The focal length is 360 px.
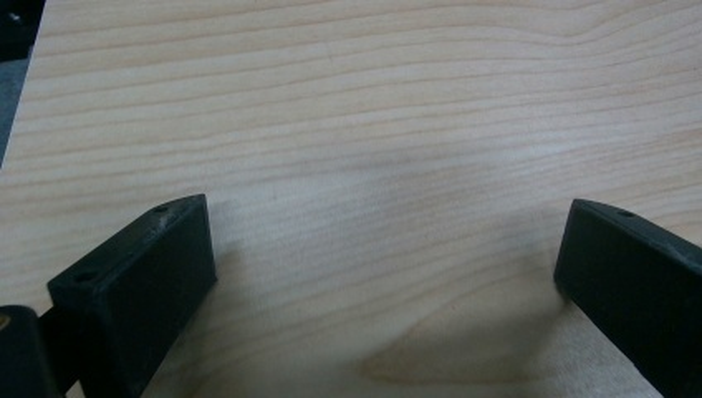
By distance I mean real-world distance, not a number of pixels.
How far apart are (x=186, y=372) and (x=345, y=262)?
1.90 inches

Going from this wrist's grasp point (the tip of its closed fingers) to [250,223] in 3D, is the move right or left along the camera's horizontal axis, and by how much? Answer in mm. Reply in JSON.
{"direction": "left", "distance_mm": 39}

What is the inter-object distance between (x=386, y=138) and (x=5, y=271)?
0.116 meters

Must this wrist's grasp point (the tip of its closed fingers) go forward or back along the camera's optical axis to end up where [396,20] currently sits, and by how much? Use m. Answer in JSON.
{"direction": "forward", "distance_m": 0.026}

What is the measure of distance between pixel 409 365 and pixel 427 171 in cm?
5.6

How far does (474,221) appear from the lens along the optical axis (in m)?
0.105

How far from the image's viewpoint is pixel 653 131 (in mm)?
118

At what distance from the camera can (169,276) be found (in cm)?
7.1

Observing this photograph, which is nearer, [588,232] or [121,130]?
[588,232]

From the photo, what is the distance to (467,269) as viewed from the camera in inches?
3.91

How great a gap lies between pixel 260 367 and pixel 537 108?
0.384 feet

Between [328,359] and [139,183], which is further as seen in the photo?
[139,183]

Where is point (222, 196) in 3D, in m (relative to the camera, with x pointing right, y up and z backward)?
(-0.039, 0.001, -0.109)

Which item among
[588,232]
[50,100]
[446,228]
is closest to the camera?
[588,232]

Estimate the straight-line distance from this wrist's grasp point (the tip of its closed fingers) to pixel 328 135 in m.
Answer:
0.033

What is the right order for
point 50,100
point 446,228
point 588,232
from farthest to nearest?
point 50,100 > point 446,228 > point 588,232

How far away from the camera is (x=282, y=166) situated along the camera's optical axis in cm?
11.3

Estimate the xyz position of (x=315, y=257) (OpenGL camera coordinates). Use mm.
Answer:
(-10, -16, -101)

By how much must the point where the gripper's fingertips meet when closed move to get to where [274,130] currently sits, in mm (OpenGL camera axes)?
(-35, 30, -5)

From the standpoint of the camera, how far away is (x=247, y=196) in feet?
0.357

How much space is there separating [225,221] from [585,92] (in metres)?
0.128

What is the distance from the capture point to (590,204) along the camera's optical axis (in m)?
0.079

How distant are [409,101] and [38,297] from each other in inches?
4.86

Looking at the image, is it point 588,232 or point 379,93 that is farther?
point 379,93

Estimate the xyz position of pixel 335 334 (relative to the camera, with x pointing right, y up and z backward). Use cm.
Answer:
(-0.4, -3.5, -9.2)

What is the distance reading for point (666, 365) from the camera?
0.204 ft

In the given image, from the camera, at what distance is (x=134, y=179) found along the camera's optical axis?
11.1 centimetres
